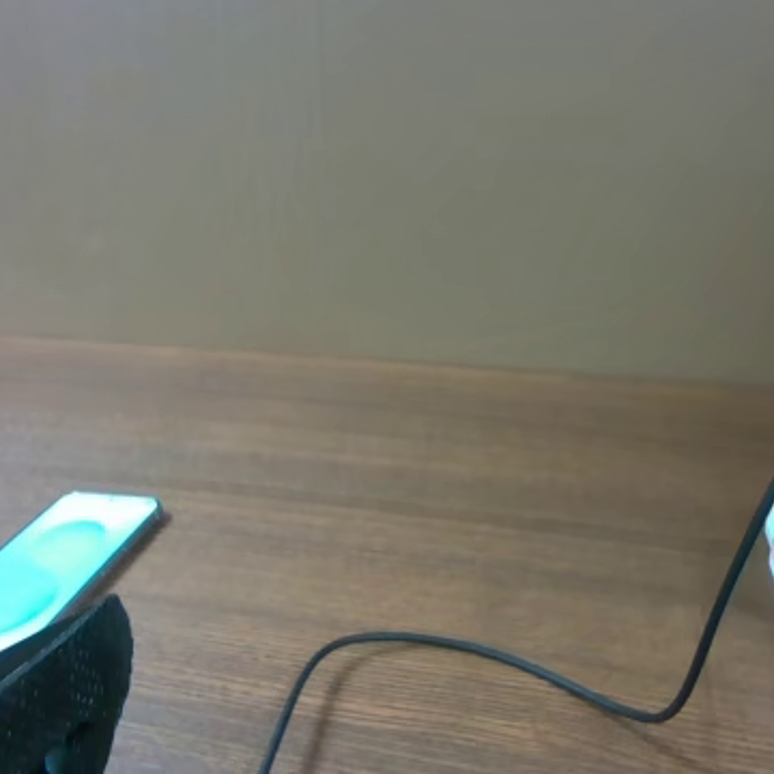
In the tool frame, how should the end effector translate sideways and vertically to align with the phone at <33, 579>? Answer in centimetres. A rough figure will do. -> left: 23 and down: 17
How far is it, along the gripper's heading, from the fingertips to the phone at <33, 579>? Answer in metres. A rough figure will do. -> 0.22
